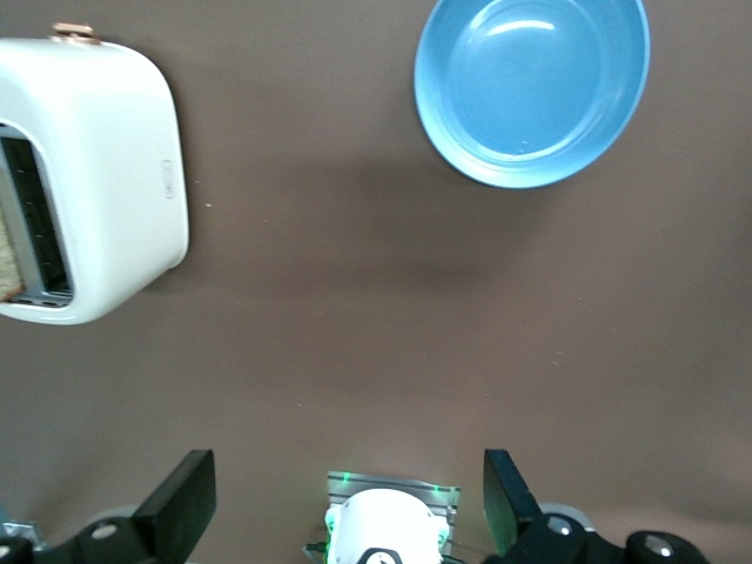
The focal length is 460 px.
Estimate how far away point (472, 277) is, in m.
0.513
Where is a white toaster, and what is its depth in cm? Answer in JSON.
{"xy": [94, 176], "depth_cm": 34.8}
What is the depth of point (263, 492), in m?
0.709
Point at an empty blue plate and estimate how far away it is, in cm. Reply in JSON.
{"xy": [529, 88], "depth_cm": 41.8}
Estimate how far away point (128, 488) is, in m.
0.738
